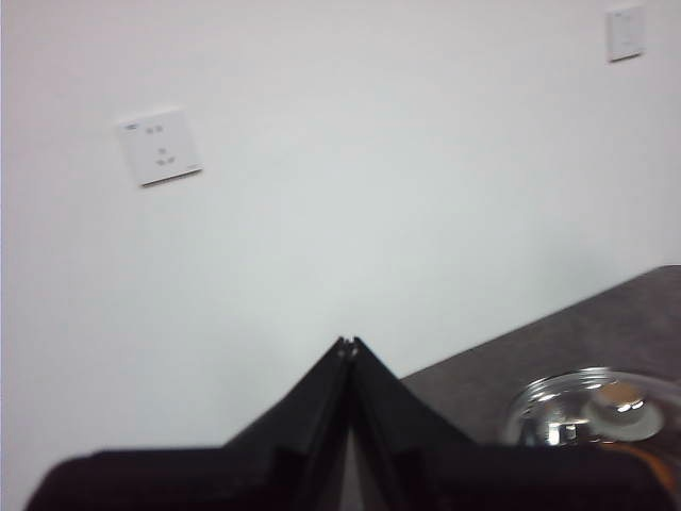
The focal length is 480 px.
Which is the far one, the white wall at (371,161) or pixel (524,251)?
pixel (524,251)
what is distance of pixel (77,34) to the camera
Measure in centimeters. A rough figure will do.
63 cm
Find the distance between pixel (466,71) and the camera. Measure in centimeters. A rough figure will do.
82 cm
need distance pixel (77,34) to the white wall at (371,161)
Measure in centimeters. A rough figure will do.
45 cm
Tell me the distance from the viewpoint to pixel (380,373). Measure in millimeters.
107 mm
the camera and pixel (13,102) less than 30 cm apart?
no
